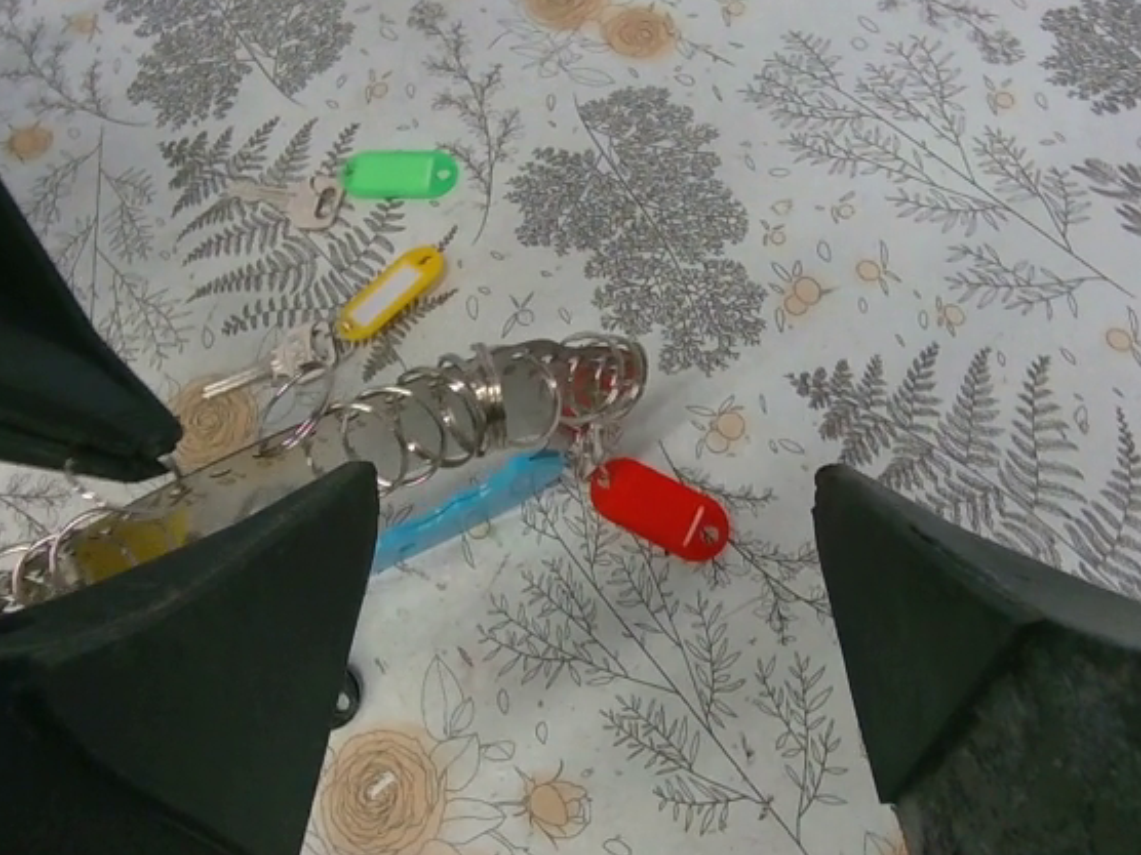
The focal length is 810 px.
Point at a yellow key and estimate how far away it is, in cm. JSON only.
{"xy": [390, 294], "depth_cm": 30.2}
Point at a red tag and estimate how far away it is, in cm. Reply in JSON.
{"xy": [657, 507], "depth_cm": 26.0}
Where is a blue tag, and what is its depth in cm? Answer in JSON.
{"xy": [458, 509], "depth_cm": 26.9}
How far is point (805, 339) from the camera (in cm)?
28.7
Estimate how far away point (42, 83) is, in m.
0.367
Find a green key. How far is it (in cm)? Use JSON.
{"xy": [401, 175], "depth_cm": 32.5}
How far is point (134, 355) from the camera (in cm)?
31.1
